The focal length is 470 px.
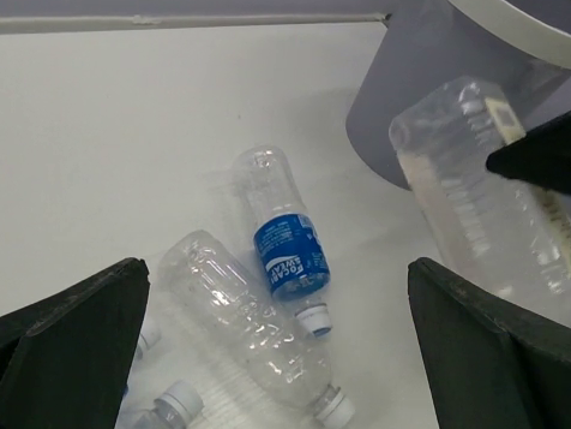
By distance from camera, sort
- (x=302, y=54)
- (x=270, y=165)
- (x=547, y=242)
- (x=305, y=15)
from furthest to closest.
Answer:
(x=305, y=15) → (x=302, y=54) → (x=270, y=165) → (x=547, y=242)

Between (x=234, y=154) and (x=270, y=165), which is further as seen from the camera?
(x=234, y=154)

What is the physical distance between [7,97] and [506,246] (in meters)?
0.52

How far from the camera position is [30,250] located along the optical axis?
424mm

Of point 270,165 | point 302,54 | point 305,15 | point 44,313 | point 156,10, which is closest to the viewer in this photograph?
point 44,313

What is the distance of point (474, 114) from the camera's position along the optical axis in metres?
0.32

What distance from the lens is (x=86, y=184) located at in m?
0.49

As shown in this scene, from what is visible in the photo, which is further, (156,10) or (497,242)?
(156,10)

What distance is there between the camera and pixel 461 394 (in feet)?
0.33

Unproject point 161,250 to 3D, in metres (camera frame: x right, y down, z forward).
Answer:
(-0.123, 0.036, 0.468)

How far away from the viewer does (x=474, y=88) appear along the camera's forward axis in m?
0.33

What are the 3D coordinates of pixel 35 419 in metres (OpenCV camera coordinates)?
(-0.046, 0.038, 0.087)

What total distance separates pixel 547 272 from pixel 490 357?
0.25 meters

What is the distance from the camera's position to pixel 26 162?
1.567 feet

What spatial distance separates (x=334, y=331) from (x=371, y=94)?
0.32 meters

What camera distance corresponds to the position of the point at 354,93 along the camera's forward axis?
75.8 cm

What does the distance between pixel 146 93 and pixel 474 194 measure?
0.43 metres

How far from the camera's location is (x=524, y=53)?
464 millimetres

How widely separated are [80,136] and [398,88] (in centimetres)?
37.7

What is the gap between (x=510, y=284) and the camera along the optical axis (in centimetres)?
30.4

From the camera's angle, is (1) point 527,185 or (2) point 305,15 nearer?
(1) point 527,185

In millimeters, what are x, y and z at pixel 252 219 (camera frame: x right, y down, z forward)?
(-37, 5, 530)

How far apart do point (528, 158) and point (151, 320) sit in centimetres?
30.7
